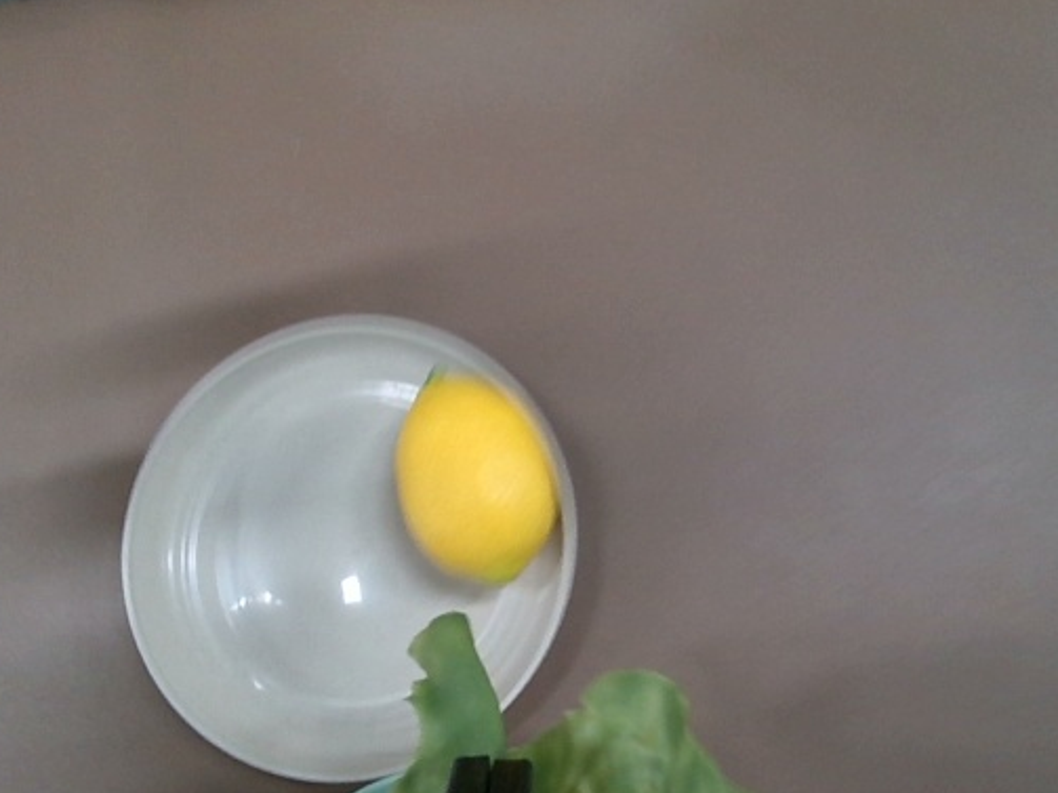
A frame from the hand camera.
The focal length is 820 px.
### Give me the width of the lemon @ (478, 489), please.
2.4 inches

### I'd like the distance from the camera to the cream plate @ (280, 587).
14.3 inches

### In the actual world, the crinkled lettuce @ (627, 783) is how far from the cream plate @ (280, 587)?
9.7 inches

